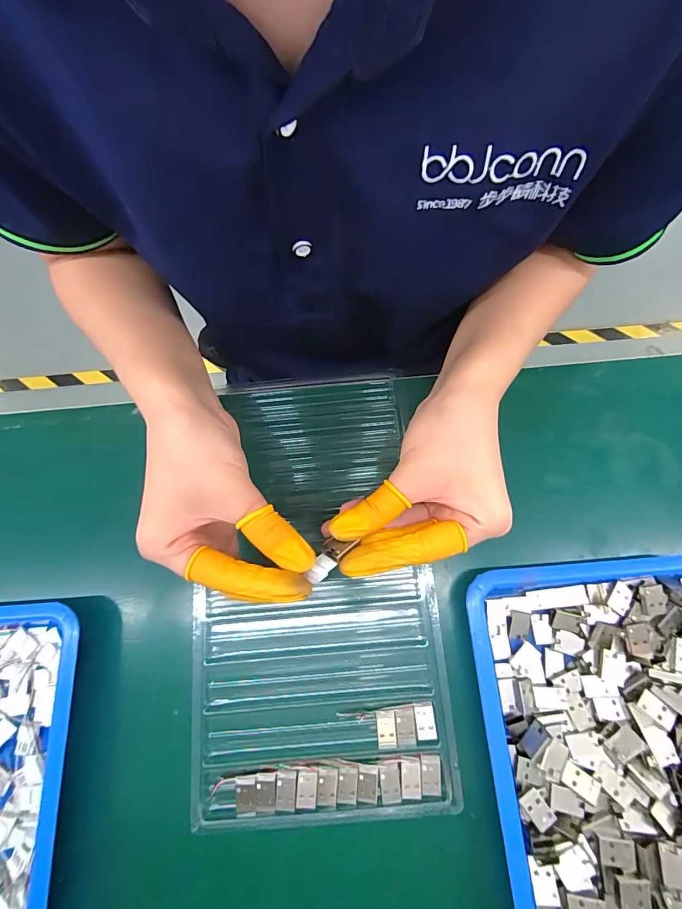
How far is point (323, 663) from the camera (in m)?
0.271
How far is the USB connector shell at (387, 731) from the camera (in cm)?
24.3
